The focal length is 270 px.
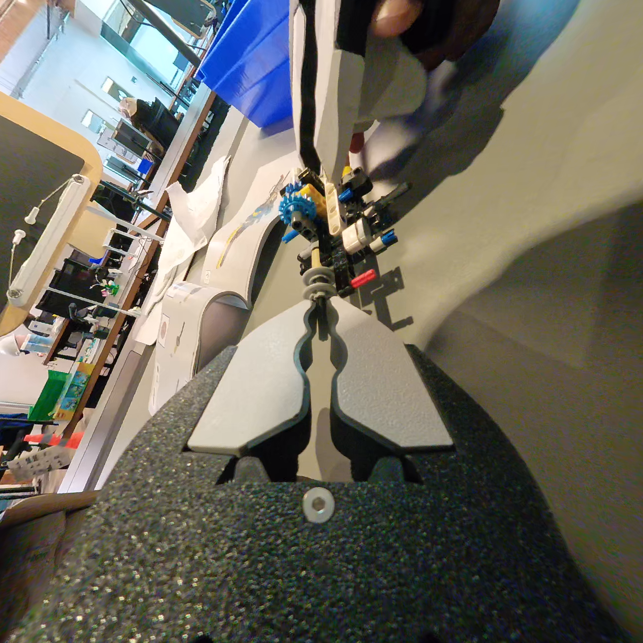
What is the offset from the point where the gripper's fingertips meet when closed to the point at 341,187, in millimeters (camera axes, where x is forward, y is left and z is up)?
(25, -13, 75)

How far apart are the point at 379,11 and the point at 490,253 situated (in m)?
0.116

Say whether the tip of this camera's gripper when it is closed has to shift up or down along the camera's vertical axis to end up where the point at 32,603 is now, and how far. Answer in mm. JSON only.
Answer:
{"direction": "down", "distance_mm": 259}

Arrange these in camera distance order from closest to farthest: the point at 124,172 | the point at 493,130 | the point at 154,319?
1. the point at 493,130
2. the point at 154,319
3. the point at 124,172

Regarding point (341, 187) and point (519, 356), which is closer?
point (519, 356)

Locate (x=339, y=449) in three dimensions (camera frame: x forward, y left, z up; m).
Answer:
(0.076, -0.005, -0.036)

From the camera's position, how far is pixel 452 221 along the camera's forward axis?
0.480 ft

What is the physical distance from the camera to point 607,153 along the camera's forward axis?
11.0cm

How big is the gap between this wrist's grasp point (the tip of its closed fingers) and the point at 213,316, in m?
0.200

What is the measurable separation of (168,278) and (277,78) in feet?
1.068

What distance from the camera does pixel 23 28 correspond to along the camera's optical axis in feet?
14.609

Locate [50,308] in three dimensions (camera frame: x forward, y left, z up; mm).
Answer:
(2219, 2227, 106)

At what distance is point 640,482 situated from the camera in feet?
0.252

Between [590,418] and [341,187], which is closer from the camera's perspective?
[590,418]

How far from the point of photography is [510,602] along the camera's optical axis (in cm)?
3.9

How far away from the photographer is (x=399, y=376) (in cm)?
8.3

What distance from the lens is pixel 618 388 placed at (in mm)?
86

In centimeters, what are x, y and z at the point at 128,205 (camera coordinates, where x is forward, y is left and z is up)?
(188.1, 134.8, 80.7)

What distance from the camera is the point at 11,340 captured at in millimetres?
2950

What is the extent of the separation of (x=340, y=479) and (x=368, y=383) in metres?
0.085

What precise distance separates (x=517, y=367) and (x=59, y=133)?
0.646 metres

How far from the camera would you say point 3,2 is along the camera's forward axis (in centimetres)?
411.3

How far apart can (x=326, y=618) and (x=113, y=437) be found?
1.564 ft

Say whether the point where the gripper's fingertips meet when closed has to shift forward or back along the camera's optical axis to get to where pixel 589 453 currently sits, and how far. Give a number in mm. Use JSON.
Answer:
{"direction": "back", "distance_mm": 59}

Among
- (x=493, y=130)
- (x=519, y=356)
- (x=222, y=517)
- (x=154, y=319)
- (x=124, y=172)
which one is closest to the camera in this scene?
(x=222, y=517)

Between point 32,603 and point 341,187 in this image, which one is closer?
point 341,187

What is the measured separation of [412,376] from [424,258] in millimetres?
91
